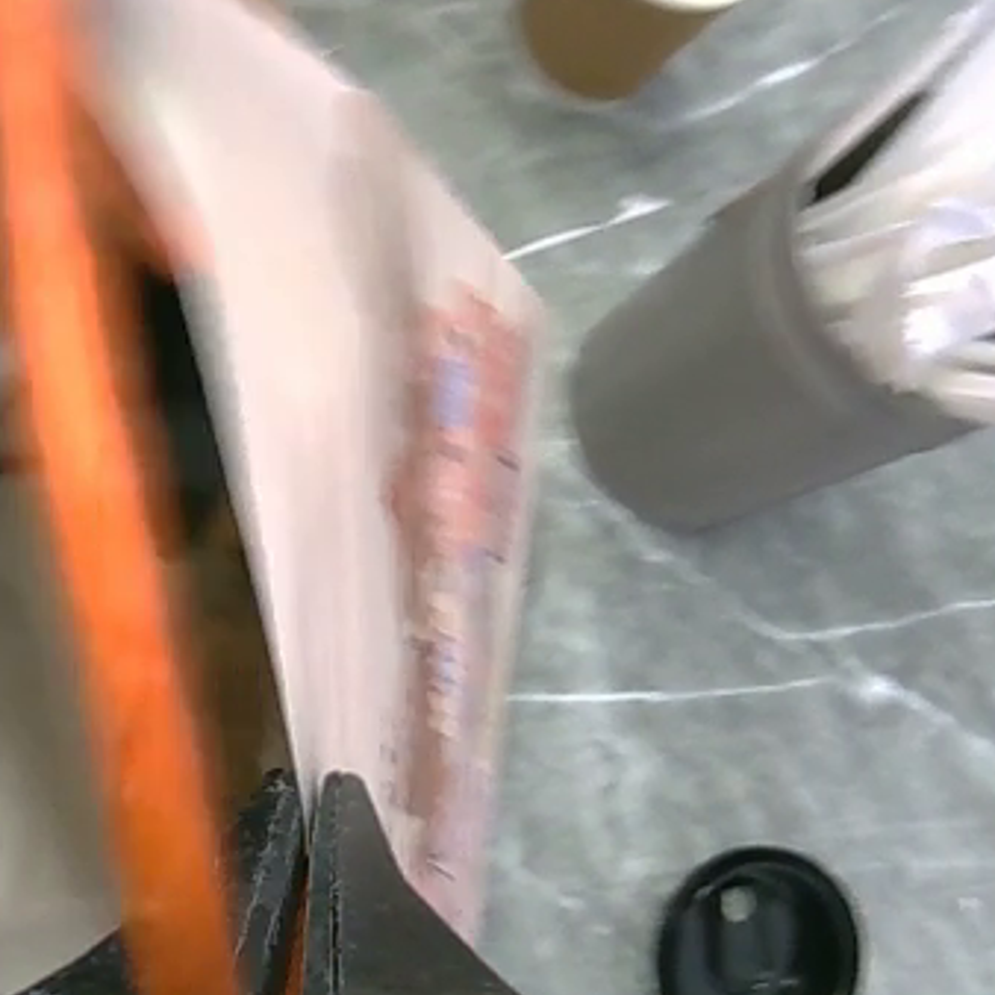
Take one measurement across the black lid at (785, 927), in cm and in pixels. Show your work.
Actual size ≈ 8.1 cm
Endpoints: (660, 927), (855, 927)
Size in pixels = 855 − 660 = 195 px
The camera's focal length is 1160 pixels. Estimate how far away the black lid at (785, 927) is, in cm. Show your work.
Depth = focal length × actual size / size in pixels = 1160 × 8.1 / 195 = 48.2 cm
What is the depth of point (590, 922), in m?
0.460
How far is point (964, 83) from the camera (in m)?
0.328
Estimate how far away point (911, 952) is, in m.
0.494
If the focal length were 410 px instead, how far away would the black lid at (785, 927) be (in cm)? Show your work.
Depth = focal length × actual size / size in pixels = 410 × 8.1 / 195 = 17.0 cm
